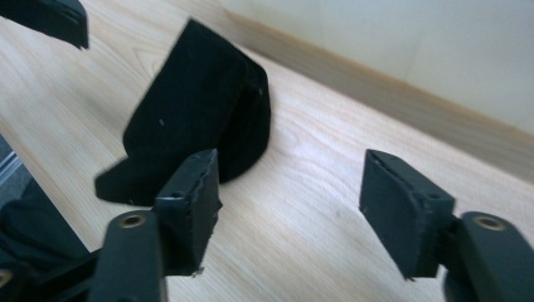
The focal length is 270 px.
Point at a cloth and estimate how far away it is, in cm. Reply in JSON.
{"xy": [195, 118], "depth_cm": 13.1}
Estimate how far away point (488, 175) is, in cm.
13.9
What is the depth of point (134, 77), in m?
0.222
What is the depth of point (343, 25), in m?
0.155
